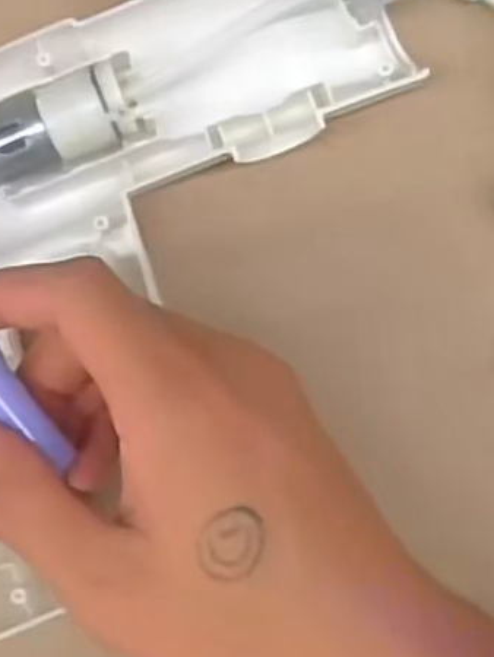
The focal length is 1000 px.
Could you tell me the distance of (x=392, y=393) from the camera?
36.9 cm

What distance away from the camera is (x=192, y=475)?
243 mm

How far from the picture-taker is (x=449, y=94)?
35.0 centimetres

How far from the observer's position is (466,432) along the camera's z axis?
36.5 centimetres

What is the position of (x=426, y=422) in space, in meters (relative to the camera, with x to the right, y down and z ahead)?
(0.063, 0.033, 0.368)

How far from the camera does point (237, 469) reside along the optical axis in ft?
0.809

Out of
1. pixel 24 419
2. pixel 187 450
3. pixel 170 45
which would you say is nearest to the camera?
pixel 187 450

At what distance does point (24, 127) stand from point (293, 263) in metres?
0.109

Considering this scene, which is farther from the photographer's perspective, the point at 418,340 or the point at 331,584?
the point at 418,340

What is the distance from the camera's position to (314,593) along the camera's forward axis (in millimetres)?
247

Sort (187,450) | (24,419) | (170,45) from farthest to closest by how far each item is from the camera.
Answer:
(170,45) → (24,419) → (187,450)

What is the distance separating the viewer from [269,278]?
36.8 centimetres

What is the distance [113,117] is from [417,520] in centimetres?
18.1

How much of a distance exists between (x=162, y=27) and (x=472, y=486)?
19.5 centimetres

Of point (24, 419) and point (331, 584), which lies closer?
point (331, 584)

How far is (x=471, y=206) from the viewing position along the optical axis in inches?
13.67

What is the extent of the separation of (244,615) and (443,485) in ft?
0.472

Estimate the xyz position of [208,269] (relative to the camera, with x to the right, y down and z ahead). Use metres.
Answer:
(-0.014, -0.022, 0.367)

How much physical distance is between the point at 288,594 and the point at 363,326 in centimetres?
14.0

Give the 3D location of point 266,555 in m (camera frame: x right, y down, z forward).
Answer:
(0.004, 0.054, 0.246)

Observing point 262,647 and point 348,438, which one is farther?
point 348,438

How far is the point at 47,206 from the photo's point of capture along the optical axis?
35.2cm

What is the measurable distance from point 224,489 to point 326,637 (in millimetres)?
42
